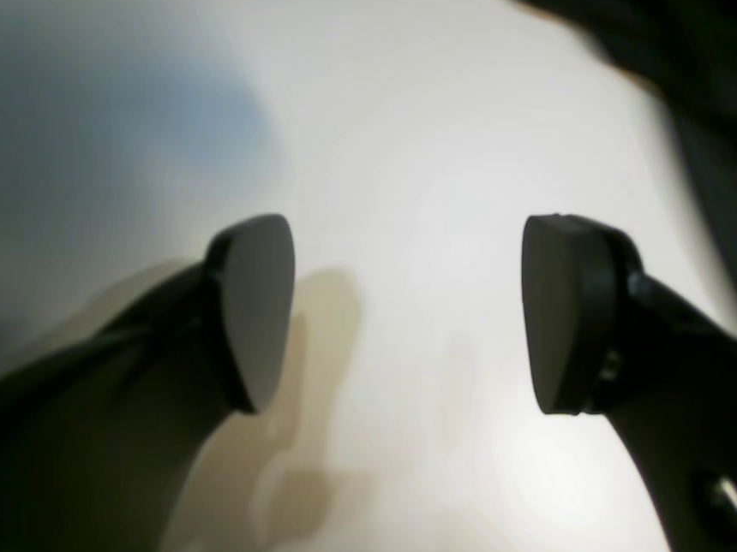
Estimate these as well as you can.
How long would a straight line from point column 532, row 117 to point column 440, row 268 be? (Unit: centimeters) 7.5cm
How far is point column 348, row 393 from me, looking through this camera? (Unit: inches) 6.8in
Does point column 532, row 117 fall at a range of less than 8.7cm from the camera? no
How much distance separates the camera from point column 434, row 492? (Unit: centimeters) 17.7cm
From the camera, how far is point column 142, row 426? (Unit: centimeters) 7.0cm
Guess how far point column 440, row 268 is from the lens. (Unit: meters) 0.180m
